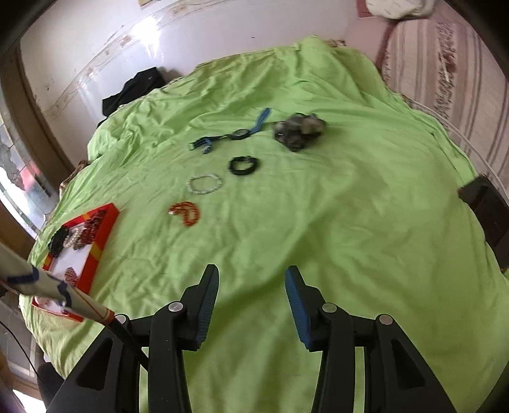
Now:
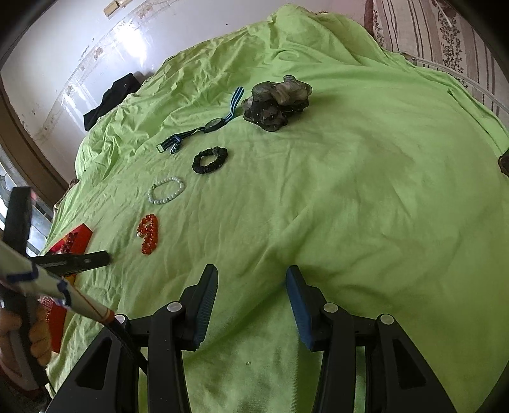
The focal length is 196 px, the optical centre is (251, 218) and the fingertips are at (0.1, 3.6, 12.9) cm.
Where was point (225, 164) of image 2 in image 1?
[257, 170]
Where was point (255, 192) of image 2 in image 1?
[285, 195]
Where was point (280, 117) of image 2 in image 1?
[301, 142]
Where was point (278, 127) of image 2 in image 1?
[298, 149]
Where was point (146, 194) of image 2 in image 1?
[185, 184]
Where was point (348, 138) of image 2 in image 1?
[347, 165]
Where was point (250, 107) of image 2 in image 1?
[280, 131]
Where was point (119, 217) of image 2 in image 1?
[157, 200]
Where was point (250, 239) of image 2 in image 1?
[283, 226]
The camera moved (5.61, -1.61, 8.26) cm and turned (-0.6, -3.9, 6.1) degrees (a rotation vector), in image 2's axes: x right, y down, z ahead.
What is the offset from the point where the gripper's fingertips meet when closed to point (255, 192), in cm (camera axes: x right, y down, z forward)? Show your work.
Match in image 1: (285, 195)
Lens distortion: small
With the camera's turn undone = (285, 195) rotated by (0.6, 3.9, -6.1) degrees = (296, 188)
Shift in x = 296 - 255 = 41 px
Pixels from centre = 296 - 251 = 45 px
Depth = (focal length * move right - pixels from centre * move ahead) / shift = (196 * 5.61 - 45 * 8.26) / 41 = (1099.56 - 371.7) / 41 = 727.86 / 41 = 17.8 cm
Right of the camera = (x - centre x) * depth / focal length = (255 - 251) * 17.8 / 196 = 0.4 cm
Down from the camera = (y - centre y) * depth / focal length = (192 - 218) * 17.8 / 196 = -2.4 cm
Offset = (right, down, depth) - fingertips = (0.4, -2.4, 17.8) - (0.1, 3.6, 12.9) = (0.3, -6.0, 4.9) cm
Between the fingers? no
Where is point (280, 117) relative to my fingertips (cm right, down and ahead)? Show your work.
Match in image 1: (301, 142)
Lens distortion: too large to triangulate
Depth ≈ 21.6 cm
Right of the camera ≈ 3.6 cm
Down from the camera ≈ -12.5 cm
Offset = (right, down, depth) - fingertips = (3.6, -12.5, 21.6) - (0.1, 3.6, 12.9) = (3.5, -16.1, 8.7) cm
Between the fingers? no
